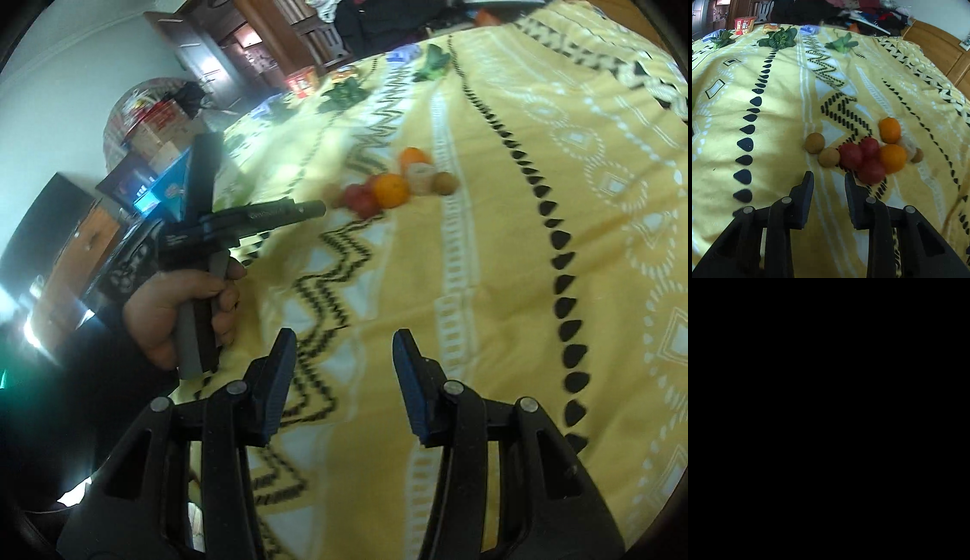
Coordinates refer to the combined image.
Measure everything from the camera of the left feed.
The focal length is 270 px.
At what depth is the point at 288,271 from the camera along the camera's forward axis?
0.898 ft

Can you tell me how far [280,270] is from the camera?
0.28 m

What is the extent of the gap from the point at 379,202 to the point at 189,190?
0.19m

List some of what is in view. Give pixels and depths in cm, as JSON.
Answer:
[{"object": "bedspread", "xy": [495, 267], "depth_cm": 17.3}]

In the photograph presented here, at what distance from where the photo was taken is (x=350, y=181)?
0.35 metres

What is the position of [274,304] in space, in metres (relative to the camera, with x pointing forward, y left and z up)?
(0.250, 0.063, -0.028)

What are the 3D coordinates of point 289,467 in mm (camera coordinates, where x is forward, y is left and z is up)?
(147, 35, -134)

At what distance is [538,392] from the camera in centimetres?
10.4

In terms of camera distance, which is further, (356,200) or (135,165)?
(135,165)

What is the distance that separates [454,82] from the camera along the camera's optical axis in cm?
40.1

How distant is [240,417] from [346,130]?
0.47 metres

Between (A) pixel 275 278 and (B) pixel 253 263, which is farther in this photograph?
(B) pixel 253 263

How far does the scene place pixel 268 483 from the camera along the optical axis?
0.14 metres

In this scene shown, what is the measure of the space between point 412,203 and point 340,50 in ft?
6.28

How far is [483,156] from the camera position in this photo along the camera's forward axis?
0.24 metres

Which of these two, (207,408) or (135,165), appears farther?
(135,165)

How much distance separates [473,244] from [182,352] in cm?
26.4

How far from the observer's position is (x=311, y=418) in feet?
0.55
